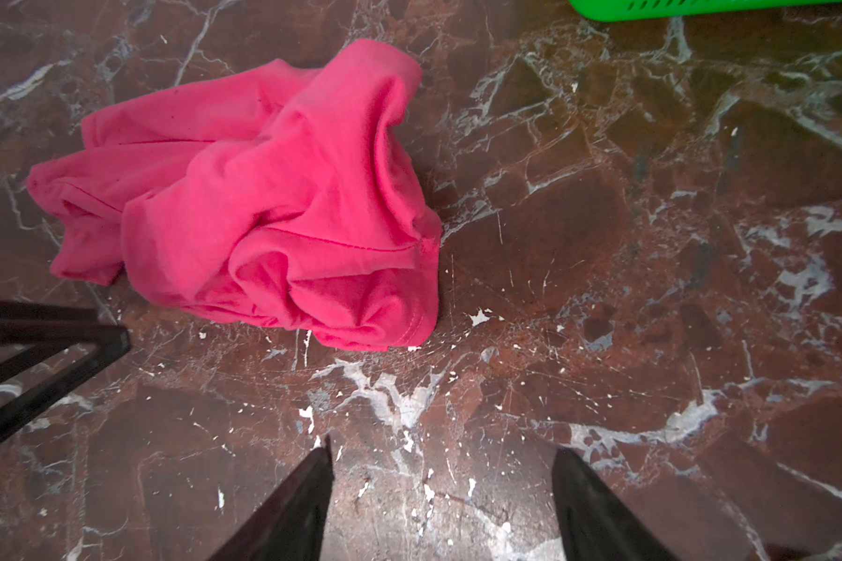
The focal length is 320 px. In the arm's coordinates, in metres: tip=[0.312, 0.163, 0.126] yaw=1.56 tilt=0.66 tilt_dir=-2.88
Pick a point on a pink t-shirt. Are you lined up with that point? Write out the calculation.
Pink t-shirt: at (253, 202)
Where the gripper would land if lowered straight down: (472, 394)
Offset right in the picture ~ -0.095 m
Offset up in the picture ~ 0.094 m
Picture right, in the arm's axes = (cos(yaw), sin(yaw)) = (cos(1.56), sin(1.56)) = (0.011, 1.000)
Picture up, in the arm's axes = (-sin(yaw), cos(yaw)) = (-1.000, 0.011)
Move = offset right * picture right + offset up * picture up = -0.095 * (0.011, 1.000) + 0.094 * (-1.000, 0.011) = (-0.095, -0.094) m
Goal = tip + move = (0.312, 0.163) + (-0.095, -0.094) = (0.217, 0.069) m
Length of the move = sqrt((-0.095)**2 + (-0.094)**2) = 0.134 m
Lined up (within 0.02 m)? 0.134 >= 0.02, so no
